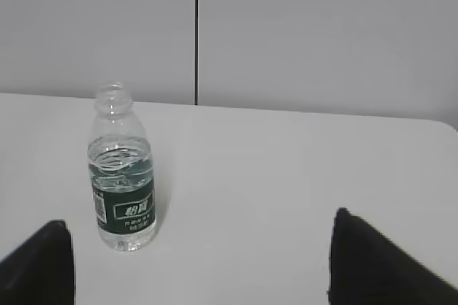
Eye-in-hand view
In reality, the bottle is 59 millimetres wide.
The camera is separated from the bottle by 451 millimetres.
